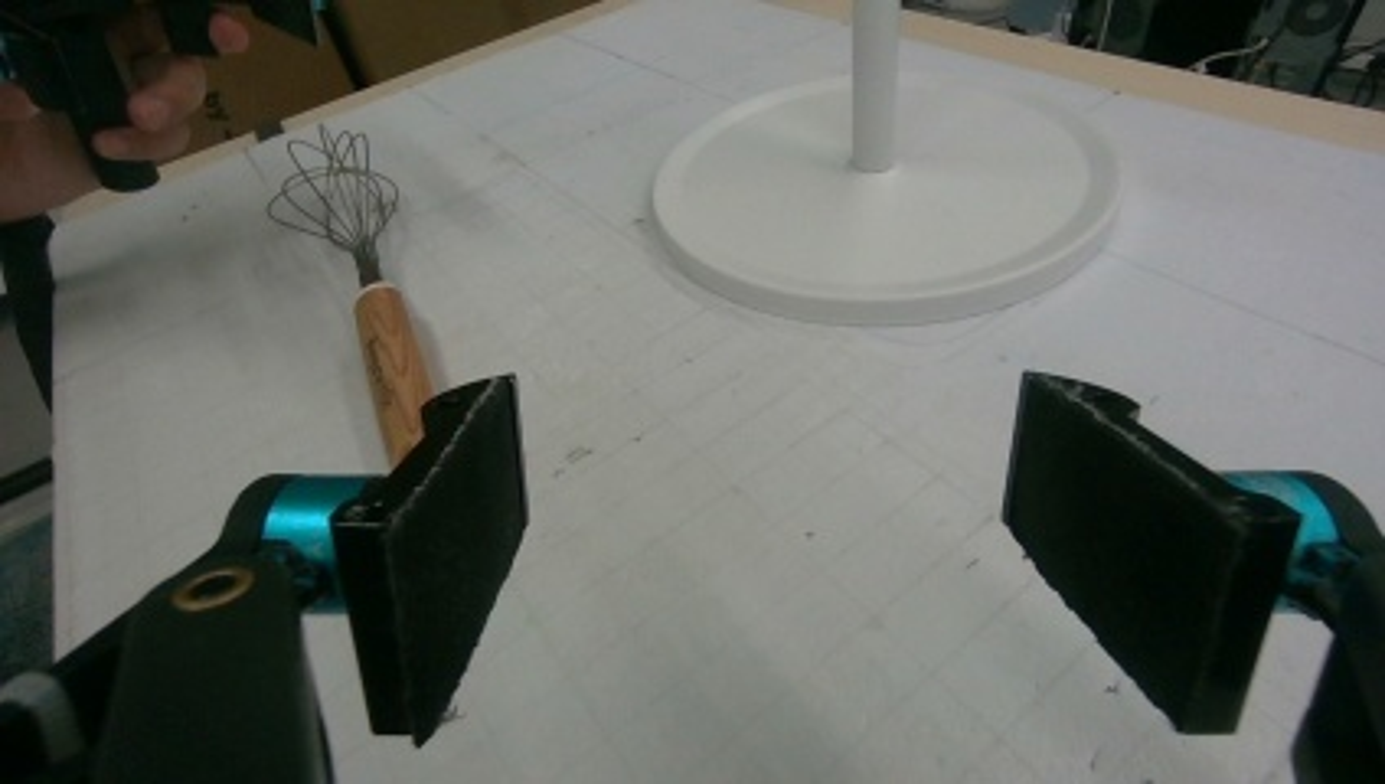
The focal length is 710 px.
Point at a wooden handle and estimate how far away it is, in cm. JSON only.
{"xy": [396, 370], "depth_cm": 25.5}
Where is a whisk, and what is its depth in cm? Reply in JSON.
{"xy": [334, 204], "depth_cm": 40.7}
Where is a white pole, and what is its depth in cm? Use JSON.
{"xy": [867, 109], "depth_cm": 30.8}
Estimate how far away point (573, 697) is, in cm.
18.2
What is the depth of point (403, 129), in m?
0.470
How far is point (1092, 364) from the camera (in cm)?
23.6
